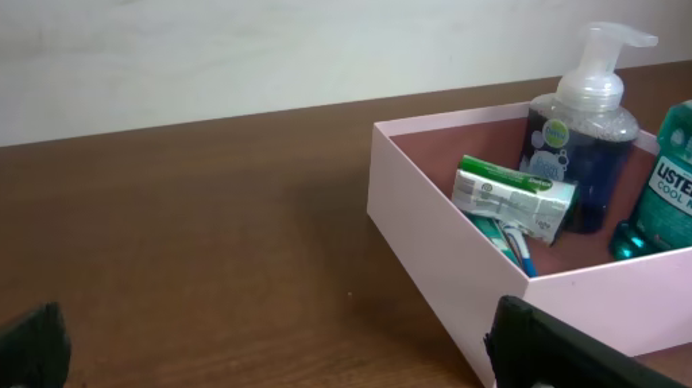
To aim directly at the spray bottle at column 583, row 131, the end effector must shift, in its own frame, down.
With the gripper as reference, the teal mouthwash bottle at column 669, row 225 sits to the right.
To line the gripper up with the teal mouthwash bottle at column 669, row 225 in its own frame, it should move 25 cm right and 9 cm down.
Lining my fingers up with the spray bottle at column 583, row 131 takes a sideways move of 23 cm right.
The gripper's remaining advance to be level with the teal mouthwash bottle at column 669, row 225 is 17 cm.
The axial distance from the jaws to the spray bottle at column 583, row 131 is 24 cm.
